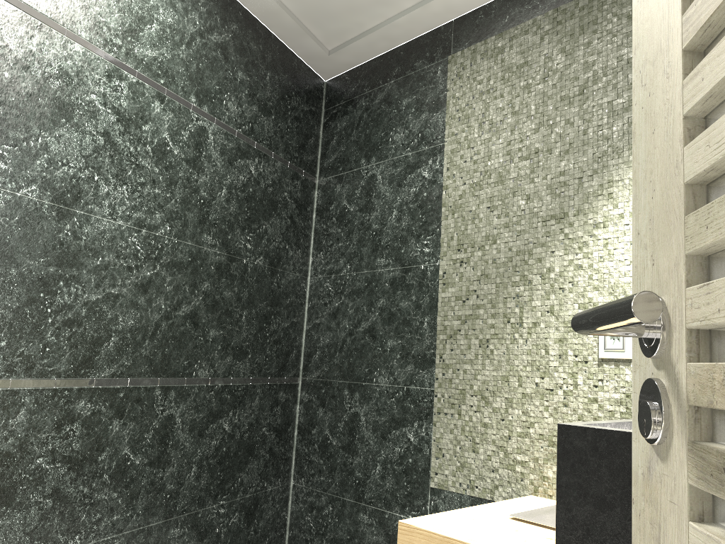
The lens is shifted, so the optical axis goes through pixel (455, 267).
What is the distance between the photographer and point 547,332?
2.30 meters

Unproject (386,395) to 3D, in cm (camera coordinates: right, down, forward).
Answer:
(-32, 59, 287)

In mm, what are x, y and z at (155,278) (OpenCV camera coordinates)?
(-1153, 44, 2378)

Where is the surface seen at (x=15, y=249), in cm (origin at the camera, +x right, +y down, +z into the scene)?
(-131, -5, 185)

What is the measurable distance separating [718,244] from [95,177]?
86.1 inches

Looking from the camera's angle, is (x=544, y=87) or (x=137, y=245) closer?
(x=137, y=245)

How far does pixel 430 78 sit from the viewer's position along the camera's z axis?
298cm

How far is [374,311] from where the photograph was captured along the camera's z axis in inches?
119

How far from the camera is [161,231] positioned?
2.41 metres

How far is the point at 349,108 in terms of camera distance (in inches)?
135

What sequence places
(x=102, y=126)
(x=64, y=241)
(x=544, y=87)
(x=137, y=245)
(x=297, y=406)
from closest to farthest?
(x=64, y=241) → (x=102, y=126) → (x=137, y=245) → (x=544, y=87) → (x=297, y=406)

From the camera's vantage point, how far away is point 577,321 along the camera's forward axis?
590mm

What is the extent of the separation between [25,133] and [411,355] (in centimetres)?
164

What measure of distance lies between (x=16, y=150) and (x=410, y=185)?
5.15 ft

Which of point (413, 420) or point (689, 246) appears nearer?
point (689, 246)

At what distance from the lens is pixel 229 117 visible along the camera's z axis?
280 centimetres

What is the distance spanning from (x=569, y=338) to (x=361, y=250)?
1.34 meters

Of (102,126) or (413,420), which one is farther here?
(413,420)

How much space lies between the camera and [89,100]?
6.88 ft

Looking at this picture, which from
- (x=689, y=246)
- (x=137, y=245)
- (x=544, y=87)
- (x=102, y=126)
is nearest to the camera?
(x=689, y=246)

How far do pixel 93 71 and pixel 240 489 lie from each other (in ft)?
6.16

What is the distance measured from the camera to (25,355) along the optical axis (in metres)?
1.88

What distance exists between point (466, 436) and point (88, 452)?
1349 mm
